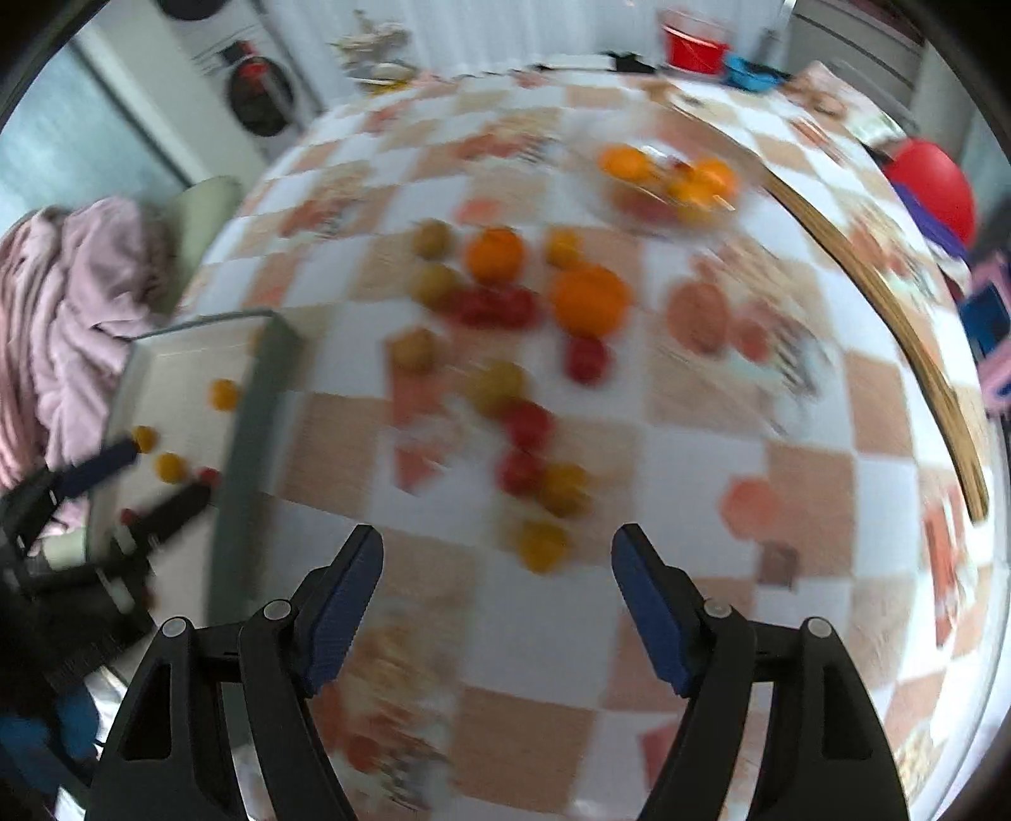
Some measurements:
I'm curious how wide the red tomato at (x=521, y=468) is. Round it.
=> 2 cm
In this picture, how far from the camera is the red tomato at (x=521, y=468)? Round it.
=> 16 cm
